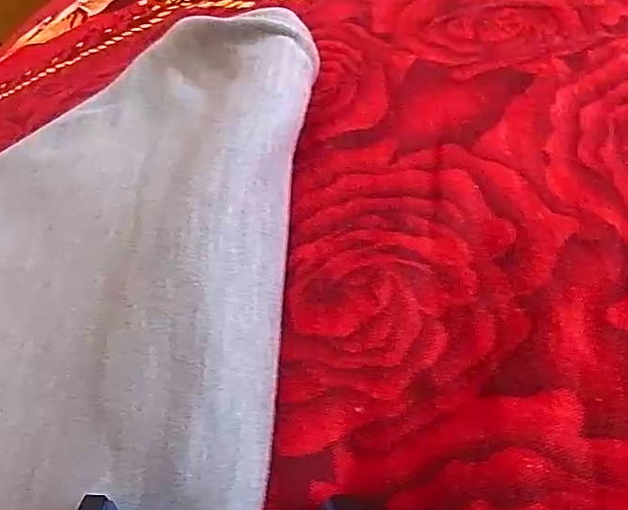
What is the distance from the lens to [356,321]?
0.435 feet

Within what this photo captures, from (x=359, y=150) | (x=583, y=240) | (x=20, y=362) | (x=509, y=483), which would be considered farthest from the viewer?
(x=359, y=150)

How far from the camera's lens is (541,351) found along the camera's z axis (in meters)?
0.112

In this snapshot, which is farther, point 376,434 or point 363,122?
point 363,122

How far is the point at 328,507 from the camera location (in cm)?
9.9

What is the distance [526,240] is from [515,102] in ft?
0.175

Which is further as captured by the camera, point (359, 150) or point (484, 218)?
point (359, 150)

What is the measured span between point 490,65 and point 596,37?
0.043 m

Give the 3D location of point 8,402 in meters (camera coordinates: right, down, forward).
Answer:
(-0.085, 0.039, 0.140)

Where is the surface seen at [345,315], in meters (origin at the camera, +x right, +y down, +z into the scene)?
(0.007, 0.014, 0.134)

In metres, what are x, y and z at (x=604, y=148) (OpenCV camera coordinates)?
(0.078, -0.031, 0.139)

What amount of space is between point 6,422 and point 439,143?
145mm

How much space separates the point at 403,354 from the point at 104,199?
100mm

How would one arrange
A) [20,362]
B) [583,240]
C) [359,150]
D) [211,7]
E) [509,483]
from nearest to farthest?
[509,483], [583,240], [20,362], [359,150], [211,7]

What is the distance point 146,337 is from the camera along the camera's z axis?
0.130 m

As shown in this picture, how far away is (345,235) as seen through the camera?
14.9cm

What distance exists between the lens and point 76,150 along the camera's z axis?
0.607 ft

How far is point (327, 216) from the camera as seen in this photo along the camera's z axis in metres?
0.155

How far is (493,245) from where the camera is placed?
0.433 feet

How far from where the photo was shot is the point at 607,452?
94 mm

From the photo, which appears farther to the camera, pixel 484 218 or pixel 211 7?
pixel 211 7

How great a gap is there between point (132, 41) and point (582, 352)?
30.0 cm

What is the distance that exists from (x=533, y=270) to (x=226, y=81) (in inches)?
4.12
